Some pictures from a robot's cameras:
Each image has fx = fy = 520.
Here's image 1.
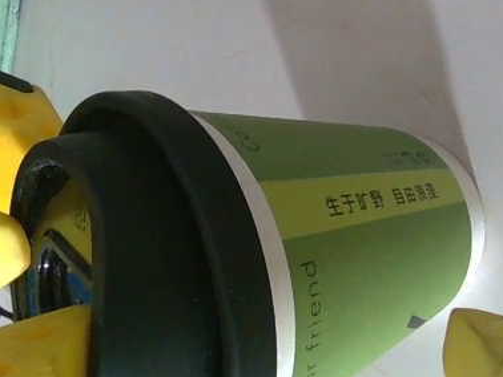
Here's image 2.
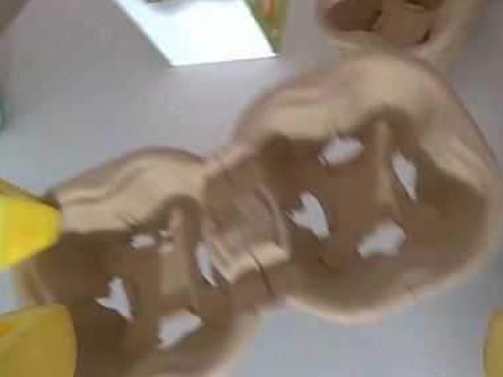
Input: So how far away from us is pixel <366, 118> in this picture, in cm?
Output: 23.1
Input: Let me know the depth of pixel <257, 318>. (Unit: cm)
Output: 21.3
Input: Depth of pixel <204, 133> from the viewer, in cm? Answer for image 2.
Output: 45.6
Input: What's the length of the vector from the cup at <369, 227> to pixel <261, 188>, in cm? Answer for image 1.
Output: 3.2
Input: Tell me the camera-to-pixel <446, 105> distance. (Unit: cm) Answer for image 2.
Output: 21.3
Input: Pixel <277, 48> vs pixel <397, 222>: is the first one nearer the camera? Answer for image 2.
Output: No.
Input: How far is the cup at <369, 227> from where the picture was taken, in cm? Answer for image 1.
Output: 12.0
